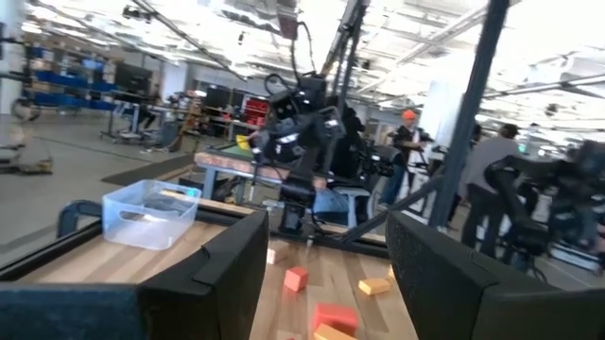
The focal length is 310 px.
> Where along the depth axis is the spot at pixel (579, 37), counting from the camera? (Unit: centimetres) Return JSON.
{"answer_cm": 318.1}
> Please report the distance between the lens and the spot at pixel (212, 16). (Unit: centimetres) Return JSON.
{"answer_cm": 475.0}
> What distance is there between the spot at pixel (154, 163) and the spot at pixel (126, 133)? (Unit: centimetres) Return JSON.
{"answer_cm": 121.7}
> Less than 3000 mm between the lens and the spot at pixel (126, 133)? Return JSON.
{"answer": false}
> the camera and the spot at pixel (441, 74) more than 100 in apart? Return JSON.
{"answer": true}
